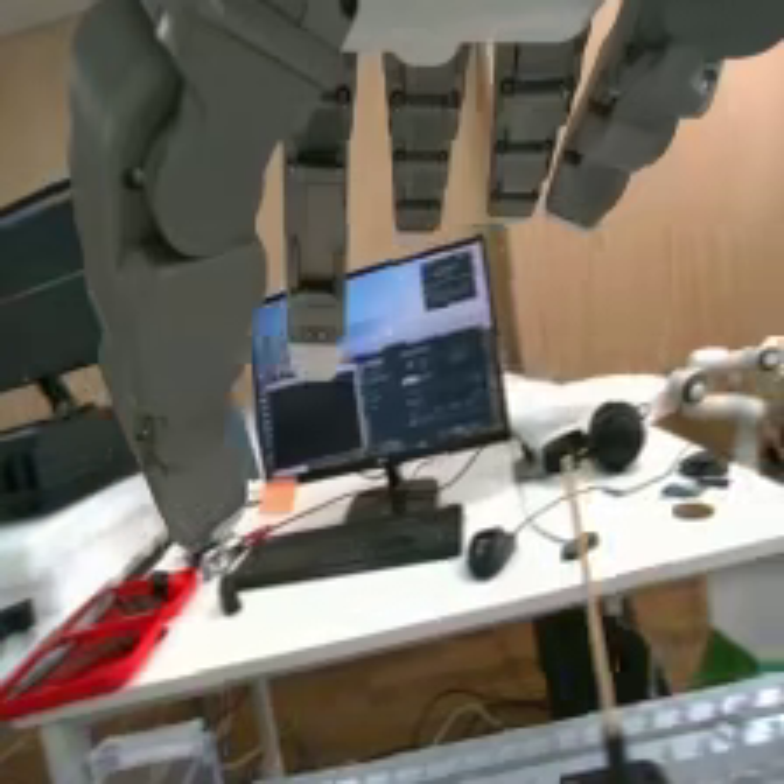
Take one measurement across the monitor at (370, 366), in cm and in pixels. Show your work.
Real size ≈ 52.1 cm
Edge pixels: (258, 392), (493, 338)
Apparent size = sqrt((493 - 258)^2 + (392 - 338)^2) = 241 px
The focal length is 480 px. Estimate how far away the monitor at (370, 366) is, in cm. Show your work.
Depth = focal length * real size / apparent size = 480 * 52.1 / 241 = 103.8 cm
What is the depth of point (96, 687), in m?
0.67
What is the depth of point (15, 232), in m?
1.12
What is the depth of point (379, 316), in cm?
101.9
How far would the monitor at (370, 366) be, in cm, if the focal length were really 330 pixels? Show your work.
Depth = focal length * real size / apparent size = 330 * 52.1 / 241 = 71.3 cm
